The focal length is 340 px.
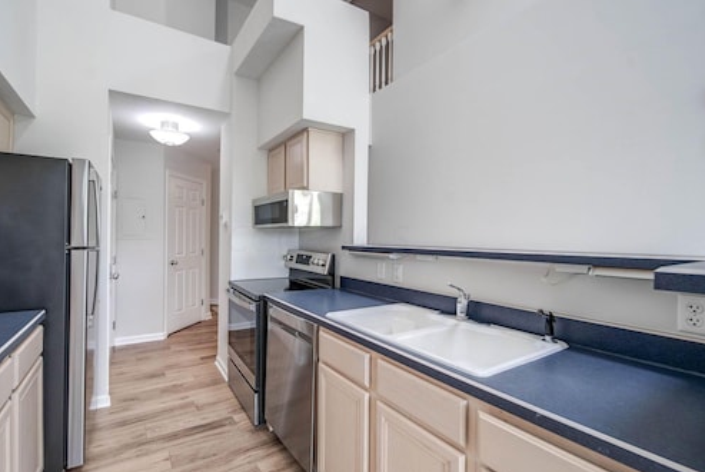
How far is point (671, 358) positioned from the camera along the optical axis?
1.18 metres

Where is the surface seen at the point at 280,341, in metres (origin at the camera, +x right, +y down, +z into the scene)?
(-0.45, 0.64, 2.01)

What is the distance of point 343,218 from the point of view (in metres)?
2.62

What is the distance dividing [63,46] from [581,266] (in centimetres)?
339

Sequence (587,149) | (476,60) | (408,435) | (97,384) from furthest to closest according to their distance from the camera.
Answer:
(97,384) > (476,60) > (587,149) > (408,435)

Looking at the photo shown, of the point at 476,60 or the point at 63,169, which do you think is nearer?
the point at 63,169

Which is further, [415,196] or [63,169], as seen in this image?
[415,196]

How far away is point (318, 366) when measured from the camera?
5.59ft

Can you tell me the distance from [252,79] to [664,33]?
2751 millimetres

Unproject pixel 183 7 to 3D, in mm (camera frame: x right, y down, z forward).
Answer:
(-1796, -2396, 3364)

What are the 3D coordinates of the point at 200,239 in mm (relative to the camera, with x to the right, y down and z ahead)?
(-2337, 60, 4873)

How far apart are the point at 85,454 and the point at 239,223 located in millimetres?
1863

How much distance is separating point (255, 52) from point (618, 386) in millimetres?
2868

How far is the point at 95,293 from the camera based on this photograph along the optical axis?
1919mm

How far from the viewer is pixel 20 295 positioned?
150 cm

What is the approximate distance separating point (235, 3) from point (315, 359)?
16.6 ft

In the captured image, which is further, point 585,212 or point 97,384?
point 97,384

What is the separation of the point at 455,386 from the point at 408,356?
20cm

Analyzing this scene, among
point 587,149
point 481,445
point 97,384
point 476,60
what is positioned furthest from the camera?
point 97,384

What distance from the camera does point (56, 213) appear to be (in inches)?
61.2

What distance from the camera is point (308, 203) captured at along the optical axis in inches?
96.6

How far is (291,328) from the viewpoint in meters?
1.91

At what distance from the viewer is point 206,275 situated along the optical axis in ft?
16.3
